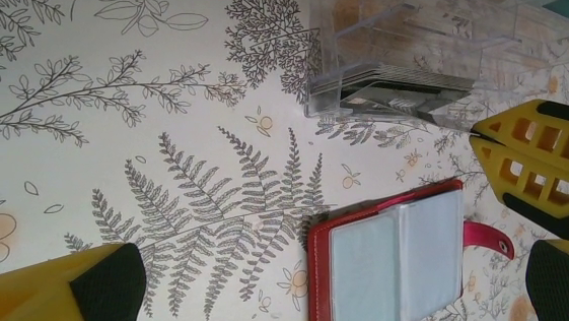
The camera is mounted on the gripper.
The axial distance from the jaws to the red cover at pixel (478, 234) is 8 in.
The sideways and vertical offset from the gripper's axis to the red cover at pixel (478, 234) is 5 in right and 7 in down.
